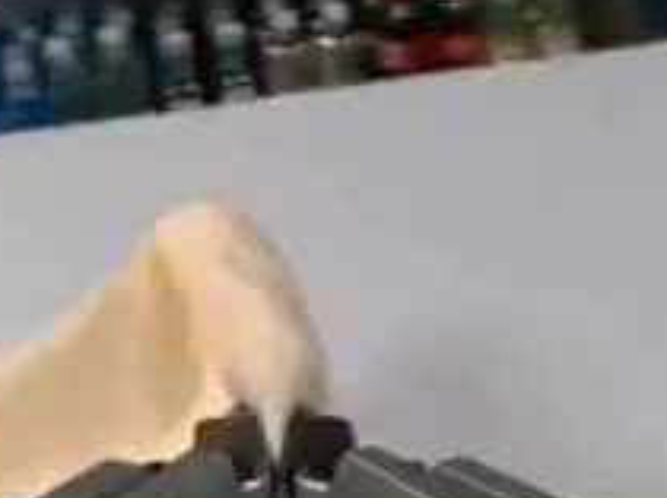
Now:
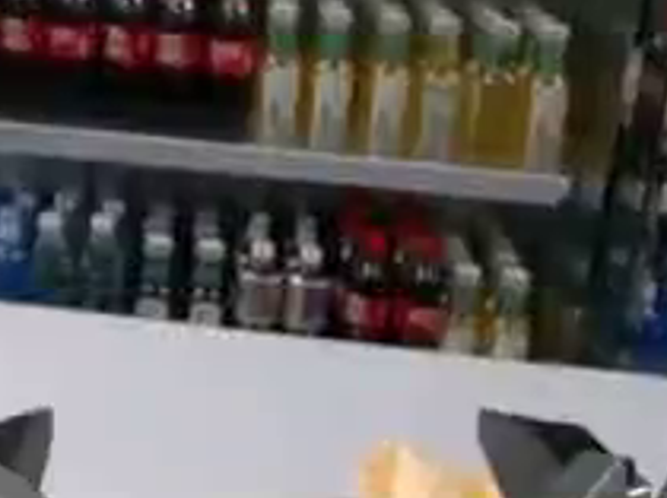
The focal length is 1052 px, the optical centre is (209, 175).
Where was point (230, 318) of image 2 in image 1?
[263, 92]
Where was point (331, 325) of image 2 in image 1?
[369, 74]
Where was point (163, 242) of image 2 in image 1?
[179, 39]
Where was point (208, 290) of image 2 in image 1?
[236, 76]
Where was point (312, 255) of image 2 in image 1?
[336, 12]
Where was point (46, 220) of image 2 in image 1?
[53, 47]
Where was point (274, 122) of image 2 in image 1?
out of view
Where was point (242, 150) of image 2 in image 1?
out of view
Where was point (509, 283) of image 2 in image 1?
out of view
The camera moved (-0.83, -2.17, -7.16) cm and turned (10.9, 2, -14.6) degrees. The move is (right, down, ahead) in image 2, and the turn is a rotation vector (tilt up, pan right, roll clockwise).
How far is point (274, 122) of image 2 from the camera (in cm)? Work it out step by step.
Match in image 1: out of view, so can't triangulate
Depth by eye ~ 141.1 cm
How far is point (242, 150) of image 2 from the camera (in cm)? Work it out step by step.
Match in image 1: out of view, so can't triangulate
Depth by eye ~ 138.7 cm
